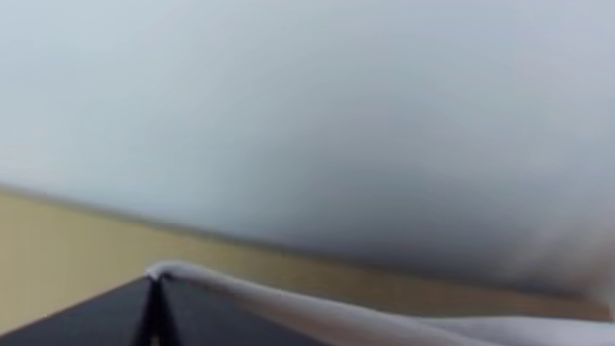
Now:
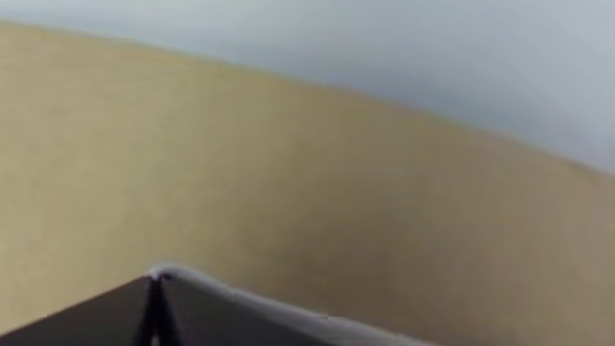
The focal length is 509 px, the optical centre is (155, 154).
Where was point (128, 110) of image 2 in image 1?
[57, 255]
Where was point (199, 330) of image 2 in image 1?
on the gripper
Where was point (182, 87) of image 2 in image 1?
[88, 239]
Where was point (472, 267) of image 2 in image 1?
out of view
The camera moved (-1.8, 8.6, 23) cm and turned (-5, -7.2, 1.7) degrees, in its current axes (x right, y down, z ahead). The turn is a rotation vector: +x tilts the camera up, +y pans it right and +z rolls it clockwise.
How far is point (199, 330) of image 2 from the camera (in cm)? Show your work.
Same point in image 1: it moves with the camera, so can't triangulate
Depth by eye: about 6.7 cm
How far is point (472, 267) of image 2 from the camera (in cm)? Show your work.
Same point in image 1: out of view, so can't triangulate
Depth by eye: about 24.7 cm
